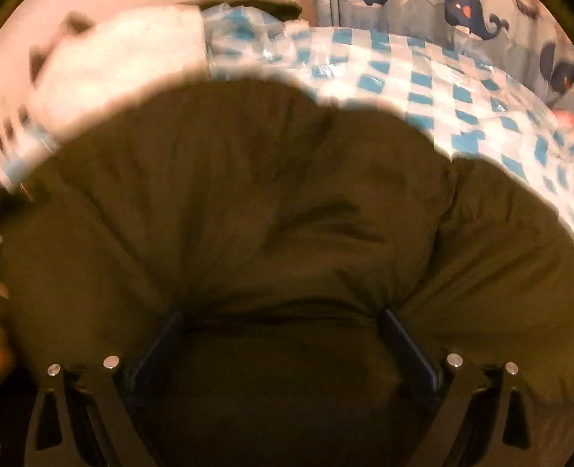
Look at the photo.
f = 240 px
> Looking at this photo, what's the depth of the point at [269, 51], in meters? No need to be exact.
0.50 m
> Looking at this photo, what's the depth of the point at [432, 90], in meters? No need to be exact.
0.42 m
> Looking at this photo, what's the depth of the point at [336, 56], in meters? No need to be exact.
0.48 m
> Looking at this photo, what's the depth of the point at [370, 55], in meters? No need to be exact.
0.47 m
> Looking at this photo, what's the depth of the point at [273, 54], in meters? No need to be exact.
0.49 m
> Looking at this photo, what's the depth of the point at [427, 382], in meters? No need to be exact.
0.06 m
